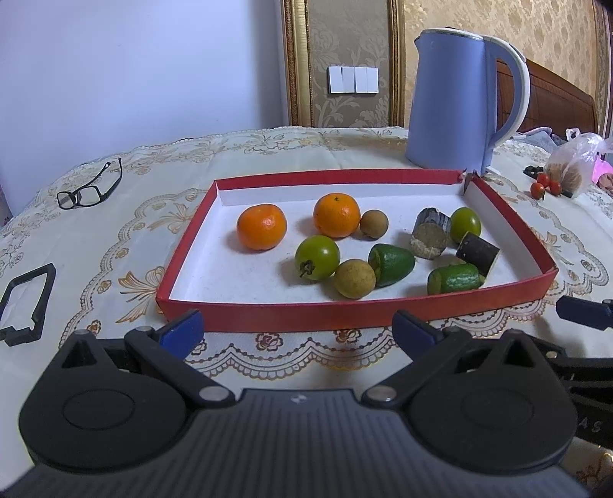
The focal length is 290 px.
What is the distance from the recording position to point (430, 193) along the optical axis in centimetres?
31.9

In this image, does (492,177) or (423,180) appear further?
(492,177)

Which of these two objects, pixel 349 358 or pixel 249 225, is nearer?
pixel 349 358

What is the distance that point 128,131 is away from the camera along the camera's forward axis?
779mm

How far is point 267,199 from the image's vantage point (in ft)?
1.057

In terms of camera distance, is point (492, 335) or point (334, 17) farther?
point (334, 17)

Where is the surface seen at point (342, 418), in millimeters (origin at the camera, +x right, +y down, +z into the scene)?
(9, 37, 50)

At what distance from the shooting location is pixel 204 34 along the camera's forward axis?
0.679m

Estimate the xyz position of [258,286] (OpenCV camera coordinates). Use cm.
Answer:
(-3.1, 3.4, 22.0)

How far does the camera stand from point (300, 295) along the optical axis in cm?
20.9

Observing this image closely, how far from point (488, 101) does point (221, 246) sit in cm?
41.3

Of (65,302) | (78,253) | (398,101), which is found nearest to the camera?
(65,302)

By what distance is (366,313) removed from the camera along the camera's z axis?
16.7 centimetres

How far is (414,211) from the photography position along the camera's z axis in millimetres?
297

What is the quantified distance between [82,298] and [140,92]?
2.620 feet

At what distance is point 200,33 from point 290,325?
90.8cm

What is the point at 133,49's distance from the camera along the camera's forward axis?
634 mm

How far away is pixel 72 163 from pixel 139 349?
3.515 ft

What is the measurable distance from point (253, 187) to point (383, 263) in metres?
0.181

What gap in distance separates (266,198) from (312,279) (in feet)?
0.476

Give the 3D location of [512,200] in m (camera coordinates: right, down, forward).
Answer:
(0.305, -0.059, 0.319)

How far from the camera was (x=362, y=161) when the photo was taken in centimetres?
42.8

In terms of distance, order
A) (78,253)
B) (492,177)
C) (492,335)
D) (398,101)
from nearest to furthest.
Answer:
1. (492,335)
2. (78,253)
3. (492,177)
4. (398,101)
